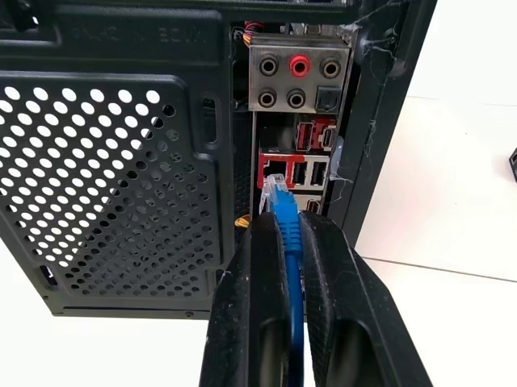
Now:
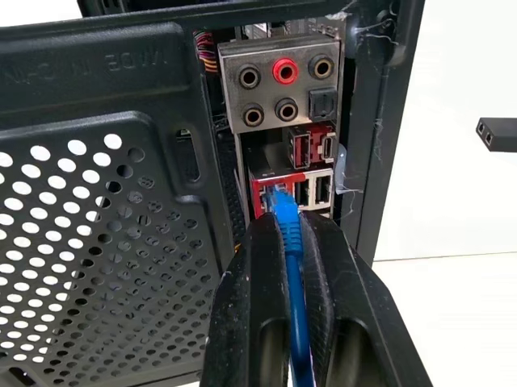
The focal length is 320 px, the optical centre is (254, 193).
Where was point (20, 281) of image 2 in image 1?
[62, 195]
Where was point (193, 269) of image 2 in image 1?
[197, 218]
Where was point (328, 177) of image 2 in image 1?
[324, 164]
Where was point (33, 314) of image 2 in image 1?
[66, 224]
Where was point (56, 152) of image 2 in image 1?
[108, 97]
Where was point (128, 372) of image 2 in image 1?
[129, 294]
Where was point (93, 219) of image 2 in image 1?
[126, 157]
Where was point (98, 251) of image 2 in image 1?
[125, 185]
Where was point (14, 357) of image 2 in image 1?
[46, 257]
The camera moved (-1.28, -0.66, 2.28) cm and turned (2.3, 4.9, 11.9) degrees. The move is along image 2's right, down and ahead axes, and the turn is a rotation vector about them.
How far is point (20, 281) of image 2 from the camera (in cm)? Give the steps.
In image 1: (62, 195)
Lens distortion: small
With the camera's turn undone = (62, 195) rotated by (-2.3, -4.9, -11.9) degrees = (28, 253)
Shift in y = 253 - 281 = -28 px
Pixels from centre = 253 - 193 = 60 px
Depth = (focal length * move down - pixels from centre * move ahead) / shift = (320 * (-0.66) - 60 * 2.28) / (-28) = (-211.2 - 136.8) / (-28) = -348 / (-28) = 12.4 cm
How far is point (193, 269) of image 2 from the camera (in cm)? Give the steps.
In image 1: (197, 218)
Lens distortion: small
With the camera's turn undone = (197, 218) rotated by (-2.3, -4.9, -11.9) degrees = (176, 246)
Shift in y = 246 - 269 = -23 px
Pixels from centre = 246 - 193 = 53 px
Depth = (focal length * move down - pixels from centre * move ahead) / shift = (320 * (-0.66) - 53 * 2.28) / (-23) = (-211.2 - 120.84) / (-23) = -332.04 / (-23) = 14.4 cm
